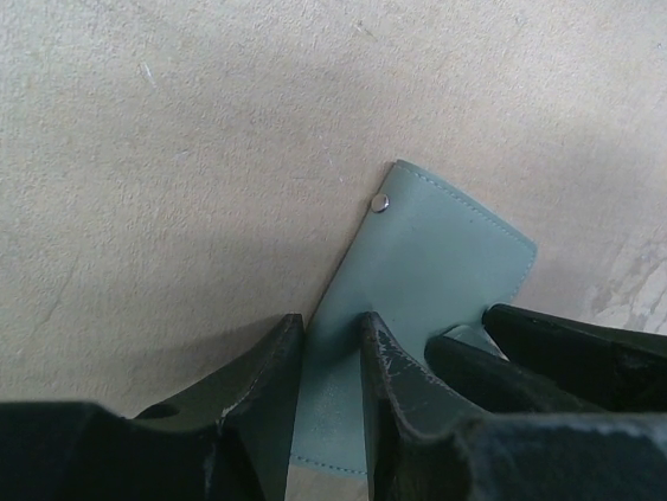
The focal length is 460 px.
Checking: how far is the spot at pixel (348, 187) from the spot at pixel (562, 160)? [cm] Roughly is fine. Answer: 10 cm.
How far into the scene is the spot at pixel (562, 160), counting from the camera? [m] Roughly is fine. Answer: 0.19 m.
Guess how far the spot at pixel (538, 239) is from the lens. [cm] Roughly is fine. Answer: 20 cm.
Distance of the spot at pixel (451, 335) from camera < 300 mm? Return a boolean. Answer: True
